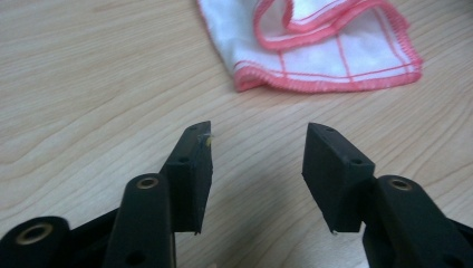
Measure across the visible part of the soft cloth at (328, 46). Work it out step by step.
Real size ≈ 12.9 cm
Edge pixels: (215, 46), (411, 46)
Size in the image = 411 - 215 = 196 px
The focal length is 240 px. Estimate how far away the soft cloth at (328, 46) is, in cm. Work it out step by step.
Depth = focal length · real size / size in the image = 240 · 12.9 / 196 = 15.8 cm
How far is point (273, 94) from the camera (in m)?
0.15
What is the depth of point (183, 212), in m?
0.08
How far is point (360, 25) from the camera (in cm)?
16.4
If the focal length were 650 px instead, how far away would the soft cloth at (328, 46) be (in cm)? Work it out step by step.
Depth = focal length · real size / size in the image = 650 · 12.9 / 196 = 42.8 cm
